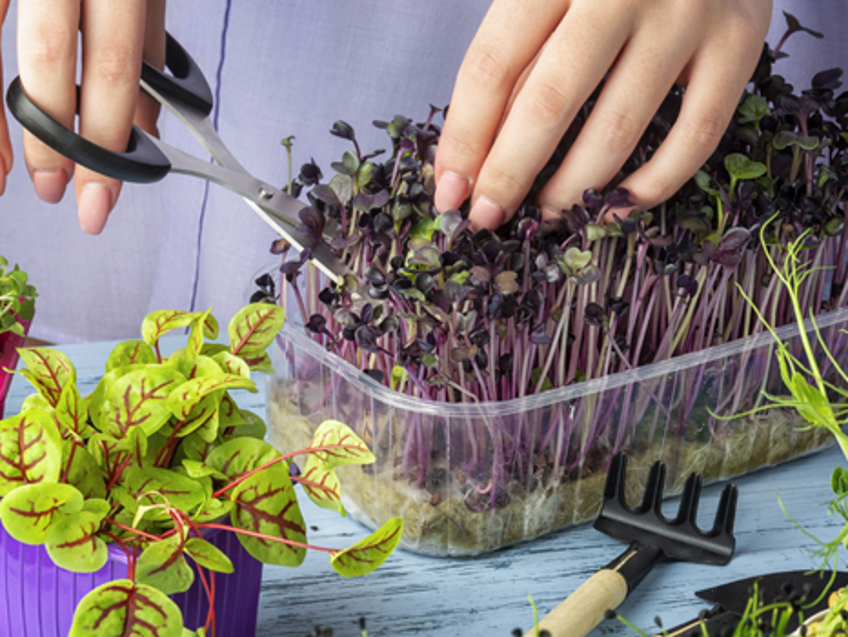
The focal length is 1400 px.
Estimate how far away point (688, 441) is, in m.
0.54
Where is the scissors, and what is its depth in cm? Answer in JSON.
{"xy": [177, 161], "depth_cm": 48.0}
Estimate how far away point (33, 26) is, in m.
0.47
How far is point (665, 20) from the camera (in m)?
0.49
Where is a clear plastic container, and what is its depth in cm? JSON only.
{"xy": [546, 434], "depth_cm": 49.7}
